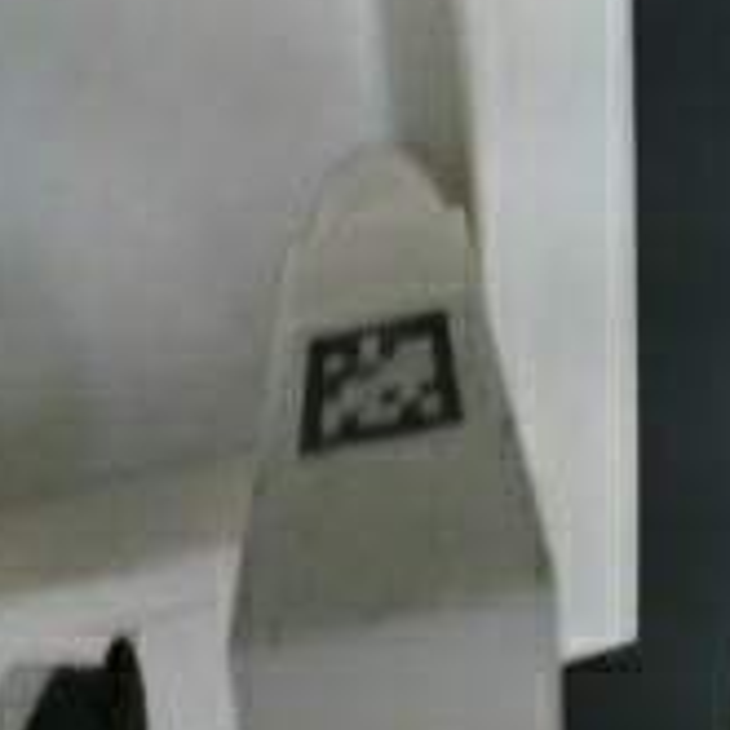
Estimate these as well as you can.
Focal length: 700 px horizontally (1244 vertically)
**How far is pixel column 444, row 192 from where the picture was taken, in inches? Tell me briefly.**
Estimated at 5.9 inches.

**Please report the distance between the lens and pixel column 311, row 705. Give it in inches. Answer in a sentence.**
It's roughly 2.9 inches from the lens.

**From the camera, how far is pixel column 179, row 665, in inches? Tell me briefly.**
Estimated at 5.8 inches.

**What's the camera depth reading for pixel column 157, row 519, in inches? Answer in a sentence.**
I'd say 6.1 inches.

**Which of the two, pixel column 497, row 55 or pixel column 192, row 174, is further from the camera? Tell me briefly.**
Farther: pixel column 192, row 174

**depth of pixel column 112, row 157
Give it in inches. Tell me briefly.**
Estimated at 6.0 inches.

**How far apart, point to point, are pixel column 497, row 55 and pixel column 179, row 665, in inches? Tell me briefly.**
Somewhere around 3.7 inches.

